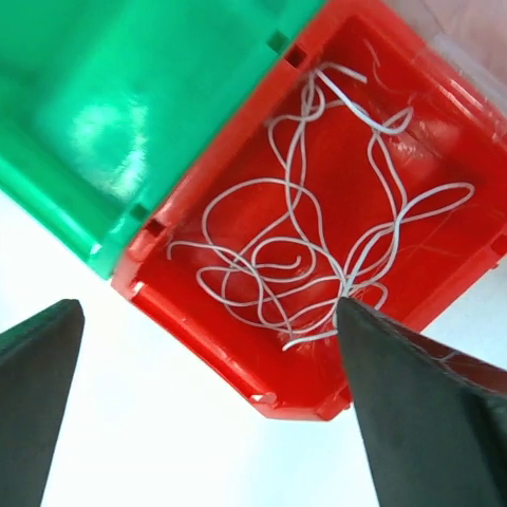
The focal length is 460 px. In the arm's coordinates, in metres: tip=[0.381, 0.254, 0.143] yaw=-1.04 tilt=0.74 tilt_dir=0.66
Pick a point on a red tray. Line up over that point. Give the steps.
Red tray: at (354, 23)
Where the gripper would land: (233, 251)
Gap right in the picture ≈ 0.052 m
Gap up in the picture ≈ 0.100 m
Picture right, in the arm's axes = (cos(yaw), sin(yaw)) = (cos(-1.04), sin(-1.04)) = (0.506, -0.862)
Picture up, in the arm's axes = (-sin(yaw), cos(yaw)) = (0.862, 0.506)
Move = gap right · picture right + gap up · picture up = 0.052 · (0.506, -0.862) + 0.100 · (0.862, 0.506) = (0.113, 0.006) m
New position = tip + move = (0.381, 0.254) + (0.113, 0.006) = (0.494, 0.260) m
Distance to move = √(0.113² + 0.006²) = 0.113 m
Lined up before the move (within 0.02 m)? 0.113 ≥ 0.02, so no
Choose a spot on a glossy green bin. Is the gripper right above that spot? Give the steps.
Glossy green bin: at (87, 90)
Where the gripper would land: (233, 251)
Gap right in the picture ≈ -0.086 m
Gap up in the picture ≈ 0.095 m
Picture right, in the arm's axes = (cos(yaw), sin(yaw)) = (cos(-1.04), sin(-1.04)) = (0.506, -0.862)
Picture up, in the arm's axes = (-sin(yaw), cos(yaw)) = (0.862, 0.506)
Move = gap right · picture right + gap up · picture up = -0.086 · (0.506, -0.862) + 0.095 · (0.862, 0.506) = (0.038, 0.122) m
New position = tip + move = (0.381, 0.254) + (0.038, 0.122) = (0.419, 0.376) m
Distance to move = √(0.038² + 0.122²) = 0.128 m
Lined up (within 0.02 m)? 0.128 ≥ 0.02, so no
